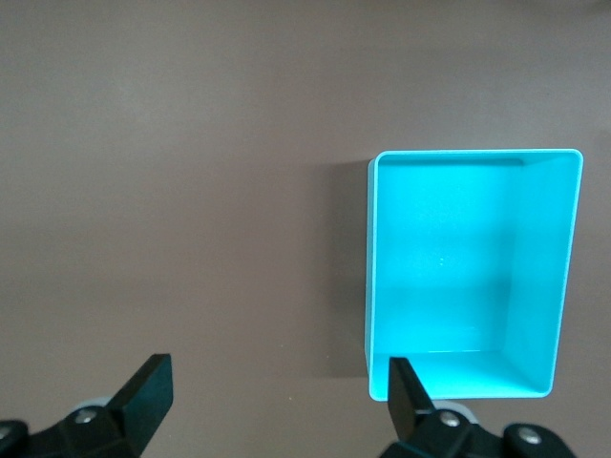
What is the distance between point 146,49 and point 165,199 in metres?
0.200

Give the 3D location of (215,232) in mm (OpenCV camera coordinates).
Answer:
(-133, 3, 531)

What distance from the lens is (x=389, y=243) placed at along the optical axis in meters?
0.537

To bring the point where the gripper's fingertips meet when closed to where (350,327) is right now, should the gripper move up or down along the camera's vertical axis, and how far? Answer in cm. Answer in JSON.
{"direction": "down", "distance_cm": 8.8}

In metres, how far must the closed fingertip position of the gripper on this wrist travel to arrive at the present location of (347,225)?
0.378

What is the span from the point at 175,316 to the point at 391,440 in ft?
1.314

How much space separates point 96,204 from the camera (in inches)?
20.56

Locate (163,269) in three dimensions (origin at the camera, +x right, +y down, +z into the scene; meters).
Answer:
(-0.212, 0.057, 0.541)

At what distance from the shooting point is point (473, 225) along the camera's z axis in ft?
1.742

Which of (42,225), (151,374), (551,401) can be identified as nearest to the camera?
(151,374)

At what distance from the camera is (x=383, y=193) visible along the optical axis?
20.59 inches

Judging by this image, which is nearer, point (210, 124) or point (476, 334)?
point (210, 124)

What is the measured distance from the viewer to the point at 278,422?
1.937ft

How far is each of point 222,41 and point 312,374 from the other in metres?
0.497

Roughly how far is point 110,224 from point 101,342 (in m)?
0.186

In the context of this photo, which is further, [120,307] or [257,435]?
[257,435]

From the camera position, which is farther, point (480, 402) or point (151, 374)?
point (480, 402)

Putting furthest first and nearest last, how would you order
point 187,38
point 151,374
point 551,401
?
point 551,401
point 187,38
point 151,374

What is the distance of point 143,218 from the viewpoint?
0.526 m

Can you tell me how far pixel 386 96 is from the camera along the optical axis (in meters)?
0.497

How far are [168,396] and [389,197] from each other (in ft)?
1.407

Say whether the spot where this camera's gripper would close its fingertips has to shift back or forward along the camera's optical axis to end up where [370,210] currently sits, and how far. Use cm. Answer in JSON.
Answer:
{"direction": "forward", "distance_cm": 31.1}

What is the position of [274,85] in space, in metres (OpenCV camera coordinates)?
(-0.045, -0.194, 0.493)

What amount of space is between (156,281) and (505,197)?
1.710ft

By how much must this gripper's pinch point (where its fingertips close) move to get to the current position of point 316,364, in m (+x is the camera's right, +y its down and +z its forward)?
(0.024, 0.149, 0.407)

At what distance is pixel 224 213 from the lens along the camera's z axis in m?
0.525

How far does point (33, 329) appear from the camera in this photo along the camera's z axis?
558 mm
